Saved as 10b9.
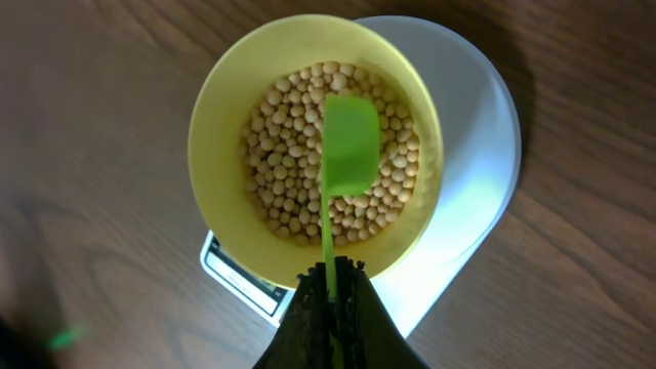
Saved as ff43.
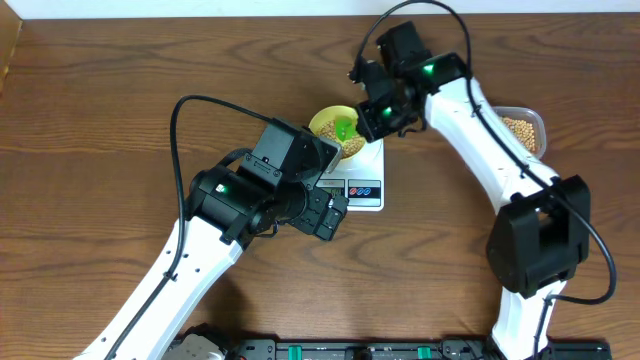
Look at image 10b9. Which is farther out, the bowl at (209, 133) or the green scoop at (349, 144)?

The bowl is the farther one.

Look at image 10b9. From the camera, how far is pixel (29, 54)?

Around 0.311 m.

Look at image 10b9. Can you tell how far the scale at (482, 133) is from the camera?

0.158 m or so.

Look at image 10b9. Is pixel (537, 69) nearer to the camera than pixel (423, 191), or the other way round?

pixel (423, 191)

